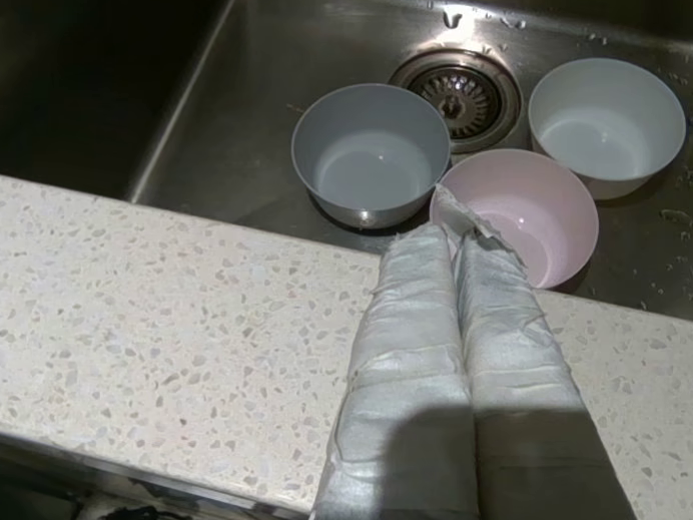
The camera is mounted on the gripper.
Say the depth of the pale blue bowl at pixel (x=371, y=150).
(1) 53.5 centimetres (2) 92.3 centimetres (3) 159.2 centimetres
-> (1) 53.5 centimetres
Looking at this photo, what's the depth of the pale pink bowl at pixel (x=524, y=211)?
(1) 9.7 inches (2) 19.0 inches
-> (2) 19.0 inches
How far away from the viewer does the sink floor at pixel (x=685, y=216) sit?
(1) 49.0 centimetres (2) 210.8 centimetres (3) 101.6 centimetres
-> (1) 49.0 centimetres
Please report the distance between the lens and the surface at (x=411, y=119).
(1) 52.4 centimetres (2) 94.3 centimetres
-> (1) 52.4 centimetres
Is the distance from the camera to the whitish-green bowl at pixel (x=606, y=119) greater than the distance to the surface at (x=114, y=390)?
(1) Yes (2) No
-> (1) Yes
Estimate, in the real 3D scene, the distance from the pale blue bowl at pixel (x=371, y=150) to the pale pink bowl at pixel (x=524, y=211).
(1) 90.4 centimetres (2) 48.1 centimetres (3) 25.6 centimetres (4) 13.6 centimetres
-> (4) 13.6 centimetres
